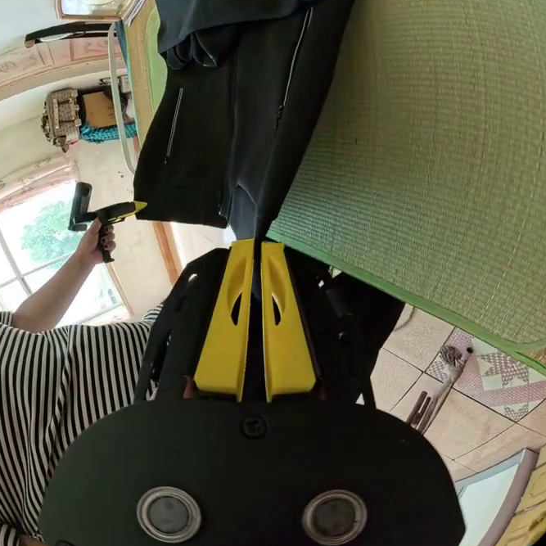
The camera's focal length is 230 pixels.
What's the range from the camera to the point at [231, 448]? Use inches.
1.7 inches
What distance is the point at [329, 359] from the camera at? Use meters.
0.070 meters
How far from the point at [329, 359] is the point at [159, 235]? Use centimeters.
365.3 centimeters
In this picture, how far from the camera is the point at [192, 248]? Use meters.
2.761 meters
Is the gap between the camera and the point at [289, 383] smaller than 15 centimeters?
Yes
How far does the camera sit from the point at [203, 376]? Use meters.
0.063 meters
